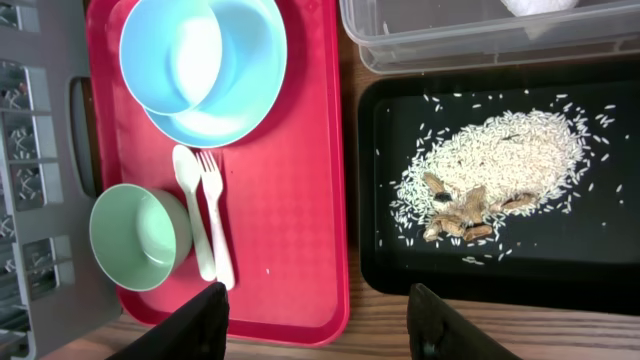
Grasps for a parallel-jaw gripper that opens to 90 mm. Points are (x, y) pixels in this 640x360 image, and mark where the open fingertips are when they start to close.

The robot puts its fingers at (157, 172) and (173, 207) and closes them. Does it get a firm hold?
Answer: No

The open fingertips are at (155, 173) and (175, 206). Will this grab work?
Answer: No

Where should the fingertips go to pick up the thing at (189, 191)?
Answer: [[143, 164], [147, 214]]

